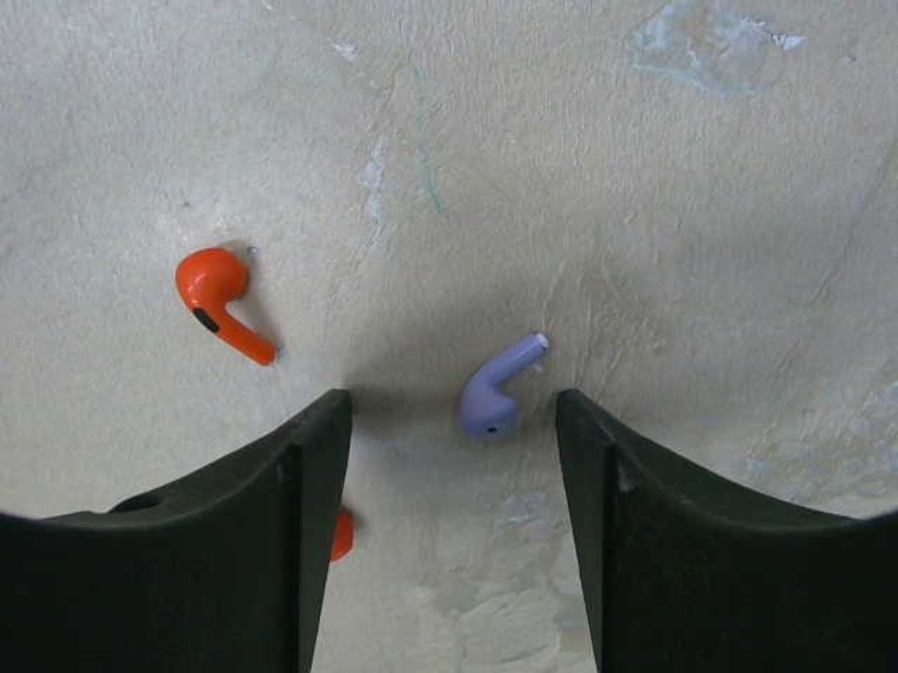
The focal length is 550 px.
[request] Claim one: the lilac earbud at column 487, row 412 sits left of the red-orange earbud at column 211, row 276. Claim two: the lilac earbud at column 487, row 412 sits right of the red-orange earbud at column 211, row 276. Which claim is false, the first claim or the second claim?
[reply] The first claim
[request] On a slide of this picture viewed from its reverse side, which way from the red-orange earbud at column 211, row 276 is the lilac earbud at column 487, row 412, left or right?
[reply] Left
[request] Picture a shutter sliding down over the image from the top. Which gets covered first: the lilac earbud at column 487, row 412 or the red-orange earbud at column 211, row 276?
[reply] The red-orange earbud
